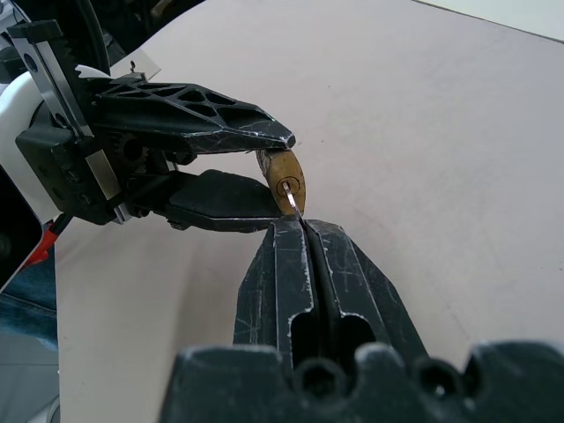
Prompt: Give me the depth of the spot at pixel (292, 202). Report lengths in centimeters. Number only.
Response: 12.1

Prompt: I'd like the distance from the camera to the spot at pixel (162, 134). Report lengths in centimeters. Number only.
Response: 11.0

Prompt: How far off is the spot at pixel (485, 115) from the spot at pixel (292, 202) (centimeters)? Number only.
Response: 16.8

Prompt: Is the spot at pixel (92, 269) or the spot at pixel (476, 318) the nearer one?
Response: spot at pixel (476, 318)

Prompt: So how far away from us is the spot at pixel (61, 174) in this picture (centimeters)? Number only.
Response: 11.7

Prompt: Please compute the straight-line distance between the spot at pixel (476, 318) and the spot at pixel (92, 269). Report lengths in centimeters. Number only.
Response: 25.5

